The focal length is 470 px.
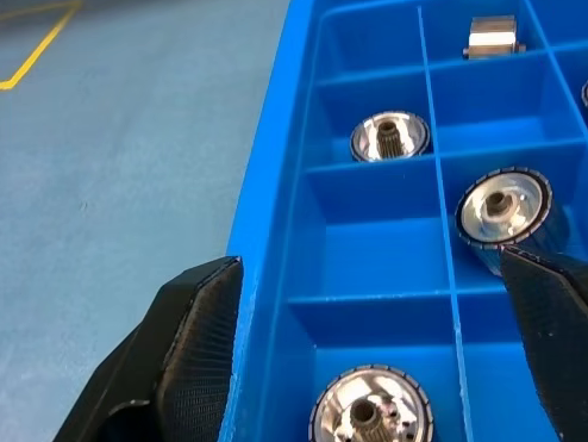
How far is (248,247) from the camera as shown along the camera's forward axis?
0.151 metres

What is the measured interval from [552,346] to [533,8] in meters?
0.208

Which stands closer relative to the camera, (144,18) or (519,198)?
(519,198)

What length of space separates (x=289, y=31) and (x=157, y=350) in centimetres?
19.5

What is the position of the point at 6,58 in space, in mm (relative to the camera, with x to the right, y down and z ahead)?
(-264, -150, 440)

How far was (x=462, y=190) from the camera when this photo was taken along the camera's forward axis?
17.9 cm

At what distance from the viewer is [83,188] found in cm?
28.6

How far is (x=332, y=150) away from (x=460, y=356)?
0.402 ft

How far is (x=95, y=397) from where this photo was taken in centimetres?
6.5

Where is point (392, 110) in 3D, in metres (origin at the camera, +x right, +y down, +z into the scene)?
(0.046, -0.052, 0.216)

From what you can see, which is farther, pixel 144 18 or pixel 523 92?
pixel 144 18

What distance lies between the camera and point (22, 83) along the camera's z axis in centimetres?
39.7

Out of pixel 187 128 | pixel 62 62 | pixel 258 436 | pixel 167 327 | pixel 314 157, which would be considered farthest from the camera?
pixel 62 62

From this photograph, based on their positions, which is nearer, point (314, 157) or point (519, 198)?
point (519, 198)

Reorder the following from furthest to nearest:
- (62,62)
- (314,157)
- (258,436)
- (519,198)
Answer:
(62,62), (314,157), (519,198), (258,436)

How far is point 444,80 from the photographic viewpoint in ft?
0.681

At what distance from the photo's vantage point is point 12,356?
22.2 centimetres

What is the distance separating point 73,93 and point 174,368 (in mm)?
354

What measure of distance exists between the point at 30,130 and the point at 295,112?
9.67 inches

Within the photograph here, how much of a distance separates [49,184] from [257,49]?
6.47 inches

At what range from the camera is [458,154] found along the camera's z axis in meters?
0.173

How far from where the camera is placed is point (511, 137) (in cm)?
20.7

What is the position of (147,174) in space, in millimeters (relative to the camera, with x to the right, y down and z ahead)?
(-85, -27, 279)
